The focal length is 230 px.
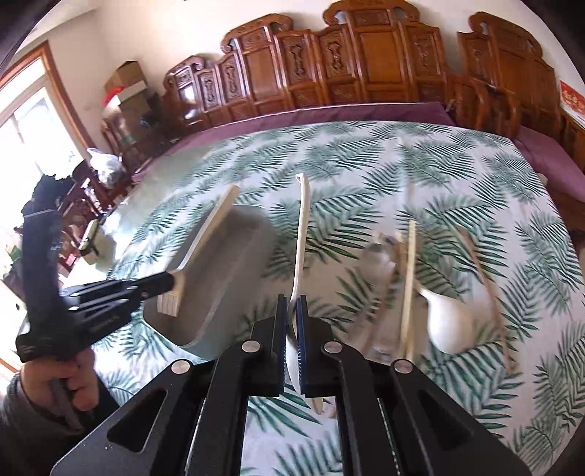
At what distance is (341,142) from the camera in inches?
18.88

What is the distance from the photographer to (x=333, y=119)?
0.877m

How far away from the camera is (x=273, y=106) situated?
3.936ft

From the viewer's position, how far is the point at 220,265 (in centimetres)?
32.9

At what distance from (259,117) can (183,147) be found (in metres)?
0.580

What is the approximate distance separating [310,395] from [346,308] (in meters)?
0.178

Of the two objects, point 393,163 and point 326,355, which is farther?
point 393,163

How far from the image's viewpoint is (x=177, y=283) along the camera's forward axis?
0.212 m

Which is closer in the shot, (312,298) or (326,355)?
(326,355)

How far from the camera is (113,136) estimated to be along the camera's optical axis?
129.4 cm

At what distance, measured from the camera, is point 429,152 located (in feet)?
1.239

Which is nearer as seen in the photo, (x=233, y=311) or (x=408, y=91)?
(x=233, y=311)

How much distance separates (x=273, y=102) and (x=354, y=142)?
0.998m

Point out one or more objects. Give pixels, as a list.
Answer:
- bright window [33, 121]
- long white spoon [302, 234]

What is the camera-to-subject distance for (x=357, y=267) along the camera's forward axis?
266 mm

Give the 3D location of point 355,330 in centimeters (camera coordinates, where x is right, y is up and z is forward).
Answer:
(6.7, -8.6, 21.7)

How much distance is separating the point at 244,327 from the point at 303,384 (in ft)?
0.665

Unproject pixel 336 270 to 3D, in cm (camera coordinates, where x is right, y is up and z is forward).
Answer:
(5.5, -2.9, 27.1)
